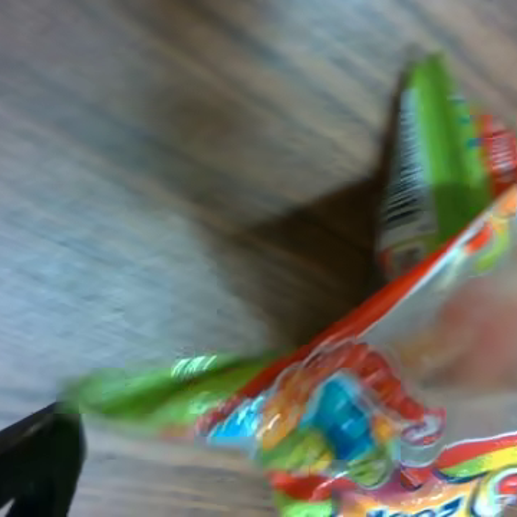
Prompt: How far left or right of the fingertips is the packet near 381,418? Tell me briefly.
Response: 20 millimeters right or so.

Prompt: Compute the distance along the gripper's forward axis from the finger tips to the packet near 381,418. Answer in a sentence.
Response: I'd say 22 millimeters.

